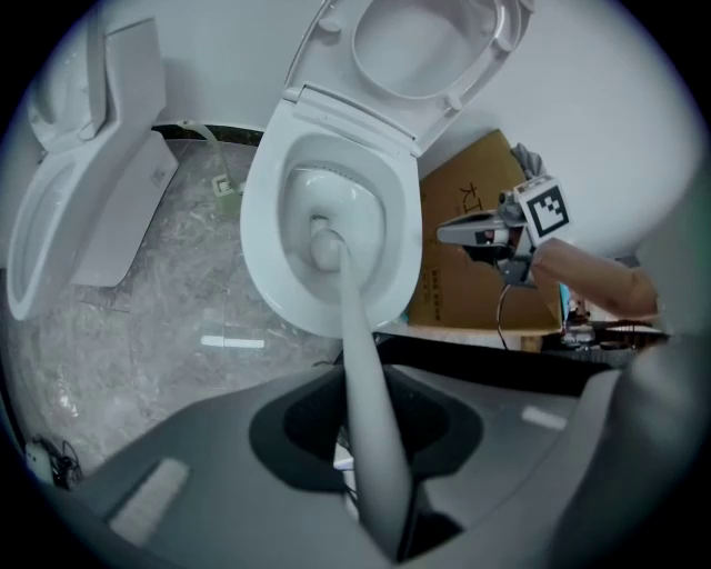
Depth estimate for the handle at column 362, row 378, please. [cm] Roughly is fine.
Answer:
9 cm
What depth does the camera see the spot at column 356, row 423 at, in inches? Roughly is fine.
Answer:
3 in
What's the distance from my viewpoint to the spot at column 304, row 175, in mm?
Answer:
388 mm
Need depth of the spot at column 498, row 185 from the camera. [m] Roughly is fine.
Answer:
0.46 m
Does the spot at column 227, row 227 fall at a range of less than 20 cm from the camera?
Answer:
nope
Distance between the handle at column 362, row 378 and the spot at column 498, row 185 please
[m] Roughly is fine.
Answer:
0.76 m
